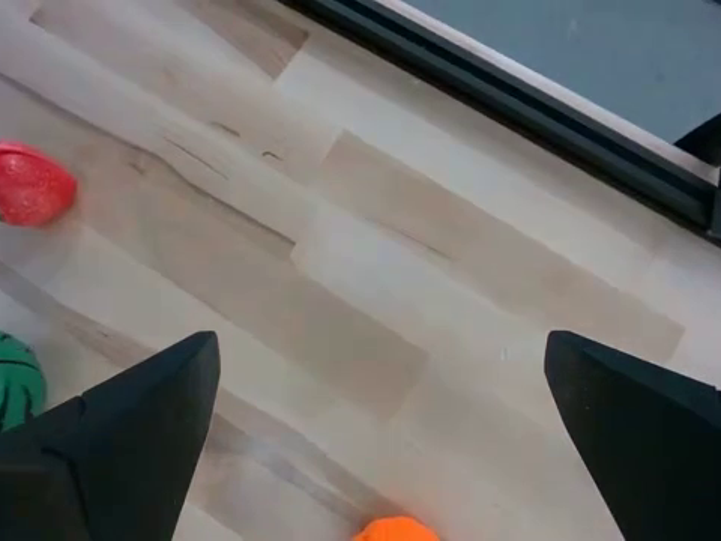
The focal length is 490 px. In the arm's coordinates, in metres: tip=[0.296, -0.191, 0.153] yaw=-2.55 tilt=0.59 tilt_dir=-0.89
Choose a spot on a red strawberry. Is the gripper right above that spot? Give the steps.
Red strawberry: pixel (20, 185)
Going straight down, the gripper lands at: (387, 370)
Offset right in the image ≈ -0.193 m
Offset up in the image ≈ 0.092 m
Image right, in the arm's axes = (cos(yaw), sin(yaw)) = (cos(-2.55), sin(-2.55)) = (-0.830, -0.558)
Image up, in the arm's axes = (-sin(yaw), cos(yaw)) = (0.558, -0.830)
Move = offset right × image right + offset up × image up = -0.193 × (-0.830, -0.558) + 0.092 × (0.558, -0.830) = (0.212, 0.031) m
Target = tip + move = (0.296, -0.191) + (0.212, 0.031) = (0.508, -0.160) m
Distance to move = √(0.212² + 0.031²) = 0.214 m
Lined up (within 0.02 m)? 0.214 ≥ 0.02, so no
